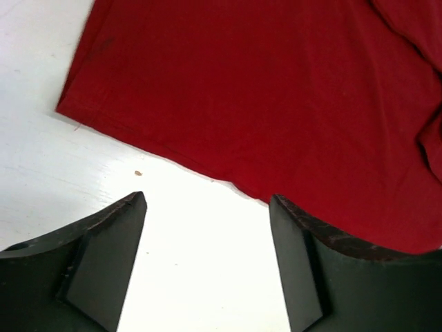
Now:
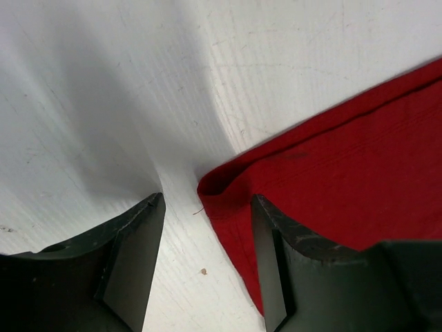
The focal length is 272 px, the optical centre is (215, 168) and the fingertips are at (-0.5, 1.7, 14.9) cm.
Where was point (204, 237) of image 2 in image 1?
[107, 145]
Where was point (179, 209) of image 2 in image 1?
[59, 131]
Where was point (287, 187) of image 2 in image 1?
[126, 70]
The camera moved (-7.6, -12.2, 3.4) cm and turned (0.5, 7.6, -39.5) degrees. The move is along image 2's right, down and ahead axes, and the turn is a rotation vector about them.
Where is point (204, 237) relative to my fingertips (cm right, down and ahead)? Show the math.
Same point in image 1: (107, 145)
Lens distortion: small
With the camera's turn undone = (107, 145) rotated by (-0.5, -7.6, 39.5) degrees = (108, 67)
Shift in y = 67 - 237 = -170 px
Pixels from centre = 67 - 168 = -101 px
Depth = (focal length * move down - pixels from centre * move ahead) / shift = (272 * (-12.2) - (-101) * 3.4) / (-170) = (-3318.4 - (-343.4)) / (-170) = -2975 / (-170) = 17.5 cm
Right of the camera = (x - centre x) * depth / focal length = (204 - 215) * 17.5 / 272 = -0.7 cm
Down from the camera = (y - centre y) * depth / focal length = (237 - 168) * 17.5 / 272 = 4.4 cm
From the fingertips = (right, down, depth) - fingertips = (-0.7, 4.4, 17.5) - (-0.5, 1.7, 14.9) = (-0.2, 2.7, 2.6) cm
Between the fingers? no
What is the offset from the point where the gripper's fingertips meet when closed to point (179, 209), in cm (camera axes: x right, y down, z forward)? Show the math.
Same point in image 1: (59, 131)
Lens distortion: small
With the camera's turn undone = (59, 131) rotated by (-0.5, -7.6, 39.5) degrees = (76, 20)
Shift in y = 20 - 209 = -189 px
Pixels from centre = 20 - 168 = -148 px
Depth = (focal length * move down - pixels from centre * move ahead) / shift = (272 * (-12.2) - (-148) * 3.4) / (-189) = (-3318.4 - (-503.2)) / (-189) = -2815.2 / (-189) = 14.9 cm
Right of the camera = (x - centre x) * depth / focal length = (179 - 215) * 14.9 / 272 = -2.0 cm
Down from the camera = (y - centre y) * depth / focal length = (209 - 168) * 14.9 / 272 = 2.2 cm
From the fingertips = (right, down, depth) - fingertips = (-2.0, 2.2, 14.9) - (-0.5, 1.7, 14.9) = (-1.5, 0.5, 0.0) cm
Between the fingers? yes
